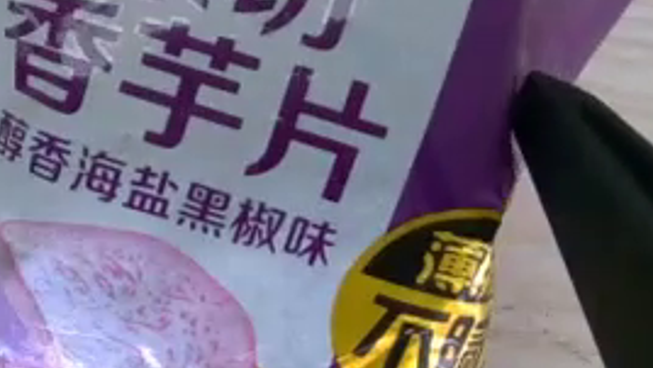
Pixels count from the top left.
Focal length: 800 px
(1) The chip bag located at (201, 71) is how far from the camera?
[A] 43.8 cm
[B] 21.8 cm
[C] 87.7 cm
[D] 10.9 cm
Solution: [D] 10.9 cm
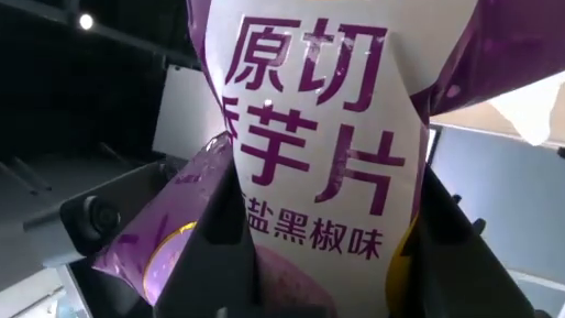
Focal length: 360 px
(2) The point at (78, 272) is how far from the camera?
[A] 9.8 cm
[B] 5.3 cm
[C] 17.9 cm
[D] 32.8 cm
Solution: [C] 17.9 cm
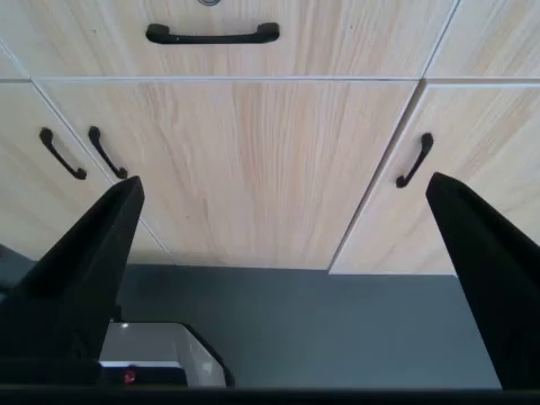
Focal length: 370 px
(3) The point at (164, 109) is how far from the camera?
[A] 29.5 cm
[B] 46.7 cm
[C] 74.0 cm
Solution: [B] 46.7 cm
